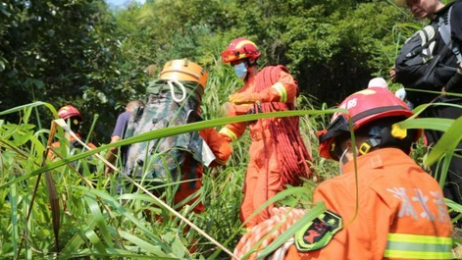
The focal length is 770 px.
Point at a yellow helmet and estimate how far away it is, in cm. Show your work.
Location: (183, 72)
Edges: (162, 69), (206, 76)
Apparent size = sqrt((206 - 162)^2 + (76 - 69)^2) = 45 px
Physical size: about 24.6 cm
Distance from the camera = focal length * physical size / apparent size = 770 * 24.6 / 45 = 420.9 cm
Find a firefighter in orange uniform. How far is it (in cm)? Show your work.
Location: (265, 133)
Edges: (251, 41), (269, 216)
Apparent size = sqrt((269 - 251)^2 + (216 - 41)^2) = 176 px
Physical size: about 108.3 cm
Distance from the camera = focal length * physical size / apparent size = 770 * 108.3 / 176 = 473.8 cm
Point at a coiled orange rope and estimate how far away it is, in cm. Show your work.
Location: (284, 132)
Edges: (266, 67), (299, 184)
Apparent size = sqrt((299 - 266)^2 + (184 - 67)^2) = 122 px
Physical size: about 75.8 cm
Distance from the camera = focal length * physical size / apparent size = 770 * 75.8 / 122 = 478.4 cm
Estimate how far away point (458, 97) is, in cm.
422.3
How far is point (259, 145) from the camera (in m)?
4.779
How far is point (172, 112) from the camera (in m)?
4.094
